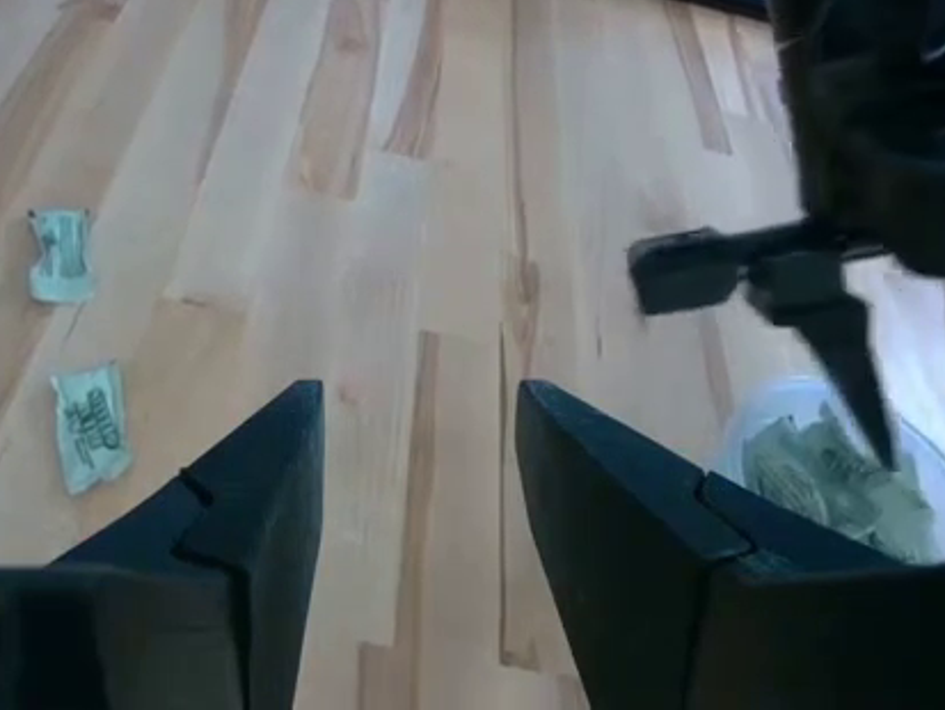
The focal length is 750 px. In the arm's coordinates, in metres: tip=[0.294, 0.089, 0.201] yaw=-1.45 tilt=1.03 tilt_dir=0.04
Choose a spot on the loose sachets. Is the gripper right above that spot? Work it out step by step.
Loose sachets: pixel (58, 250)
Where the gripper would land: (317, 697)
Offset right in the picture ≈ -0.137 m
Offset up in the picture ≈ 0.188 m
Picture right, in the arm's axes = (cos(yaw), sin(yaw)) = (cos(-1.45), sin(-1.45)) = (0.121, -0.993)
Picture up, in the arm's axes = (-sin(yaw), cos(yaw)) = (0.993, 0.121)
Move = offset right × picture right + offset up × picture up = -0.137 × (0.121, -0.993) + 0.188 × (0.993, 0.121) = (0.170, 0.159) m
New position = tip + move = (0.294, 0.089) + (0.170, 0.159) = (0.464, 0.248) m
Distance to move = √(0.170² + 0.159²) = 0.233 m
Lined up (within 0.02 m)? 0.233 ≥ 0.02, so no
